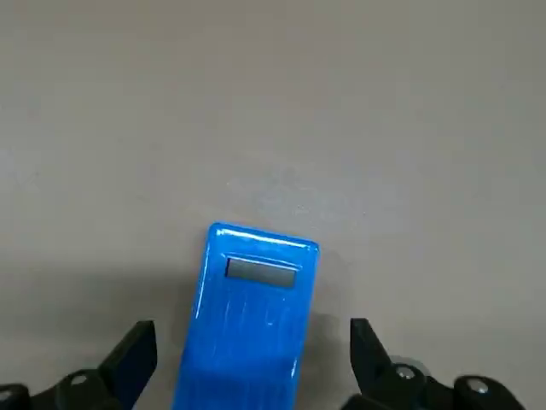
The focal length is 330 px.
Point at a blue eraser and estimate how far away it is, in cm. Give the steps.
Pixel: (241, 356)
Endpoints: (192, 315), (305, 335)
Span in the image = sqrt((305 - 192)^2 + (335 - 315)^2) = 115 px
True span: about 4.9 cm
Distance = focal length * true span / span in the image = 330 * 4.9 / 115 = 14.1 cm
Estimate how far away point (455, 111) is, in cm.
19.6
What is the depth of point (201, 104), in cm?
18.4
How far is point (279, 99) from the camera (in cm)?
18.8
